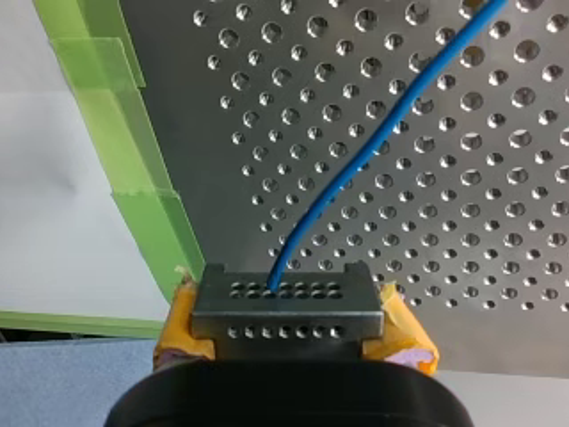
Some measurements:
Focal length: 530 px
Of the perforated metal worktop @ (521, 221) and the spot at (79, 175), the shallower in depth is the perforated metal worktop @ (521, 221).
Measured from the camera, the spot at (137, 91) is 0.272 metres away.
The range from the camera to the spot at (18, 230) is 0.376 metres.
